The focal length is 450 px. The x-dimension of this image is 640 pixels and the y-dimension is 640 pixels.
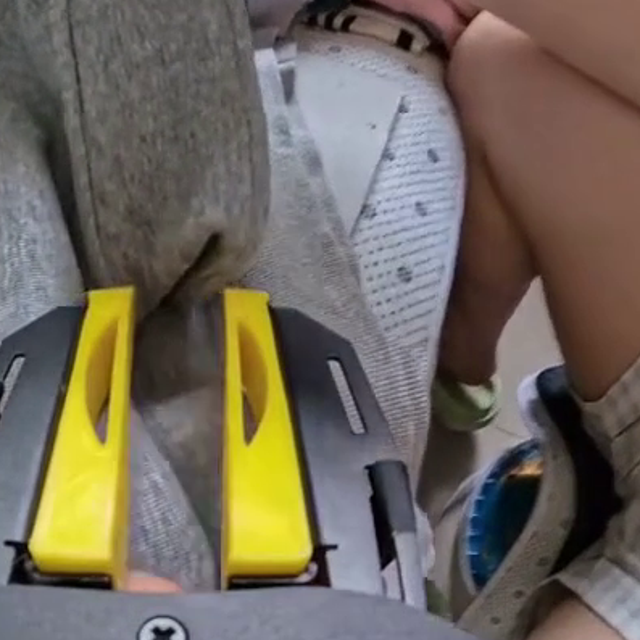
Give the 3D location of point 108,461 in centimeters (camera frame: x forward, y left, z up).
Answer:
(6.9, 3.4, -2.5)

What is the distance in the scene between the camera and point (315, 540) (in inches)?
2.67

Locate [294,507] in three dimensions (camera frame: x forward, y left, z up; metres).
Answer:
(0.071, 0.003, -0.030)

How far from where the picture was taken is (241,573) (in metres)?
0.06

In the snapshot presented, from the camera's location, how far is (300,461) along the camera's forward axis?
7.9 centimetres

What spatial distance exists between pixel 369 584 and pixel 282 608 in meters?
0.02

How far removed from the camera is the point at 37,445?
0.07 metres

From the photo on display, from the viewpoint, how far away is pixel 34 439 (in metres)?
0.07

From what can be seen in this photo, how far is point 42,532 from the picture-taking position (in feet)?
0.18

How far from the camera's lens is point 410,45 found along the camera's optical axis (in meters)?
0.30

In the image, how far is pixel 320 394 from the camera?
0.302 feet

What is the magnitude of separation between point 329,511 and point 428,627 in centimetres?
2.5

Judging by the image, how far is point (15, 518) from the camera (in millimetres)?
55

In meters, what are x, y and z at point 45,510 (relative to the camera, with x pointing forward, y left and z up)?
(0.059, 0.041, -0.031)
